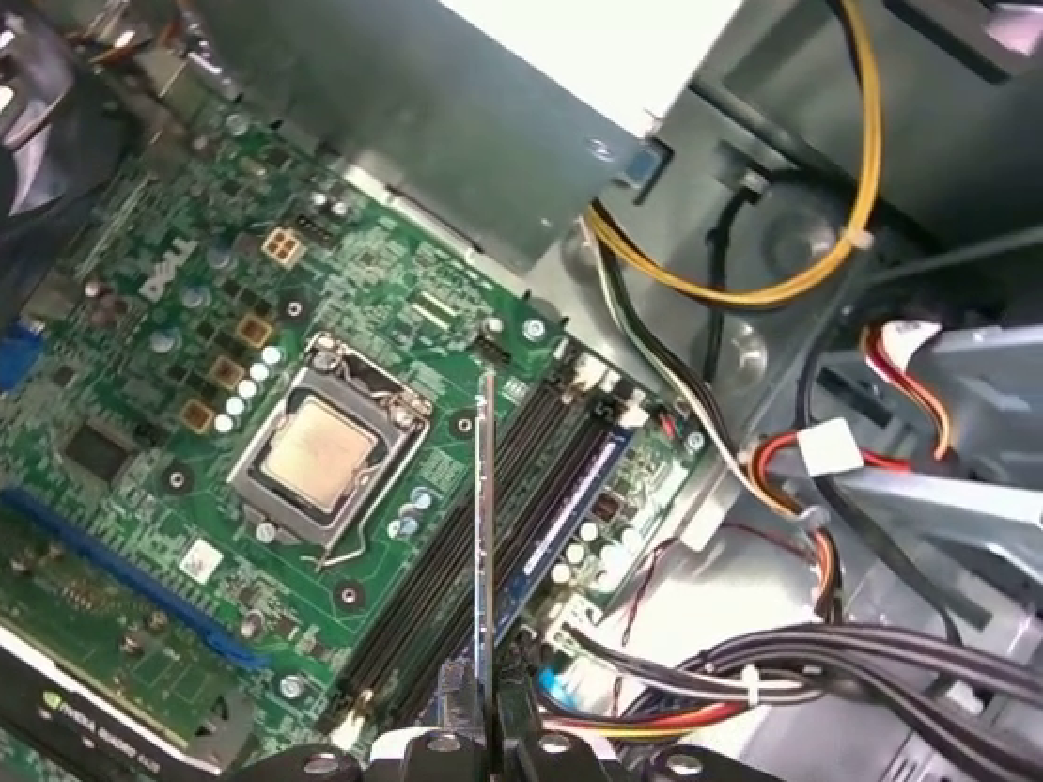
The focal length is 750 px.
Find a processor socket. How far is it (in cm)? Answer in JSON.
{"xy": [348, 427], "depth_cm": 26.5}
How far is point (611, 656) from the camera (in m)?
0.23
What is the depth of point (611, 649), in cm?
23.5
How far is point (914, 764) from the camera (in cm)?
29.5
